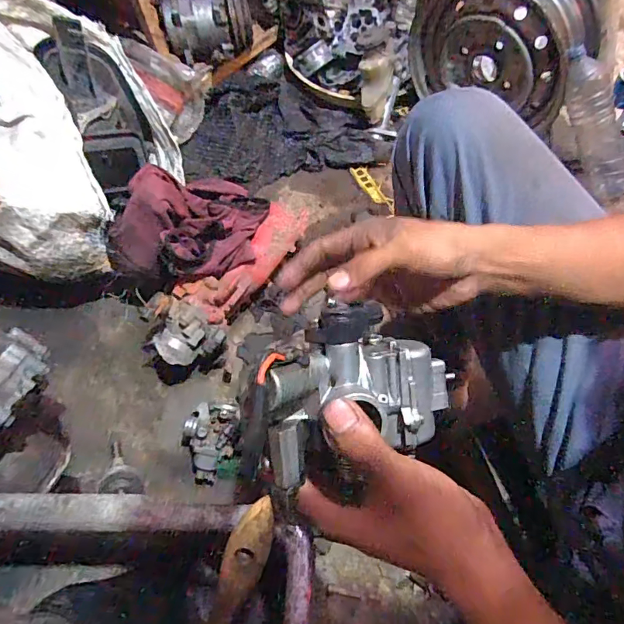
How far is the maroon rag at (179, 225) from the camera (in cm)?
73.5
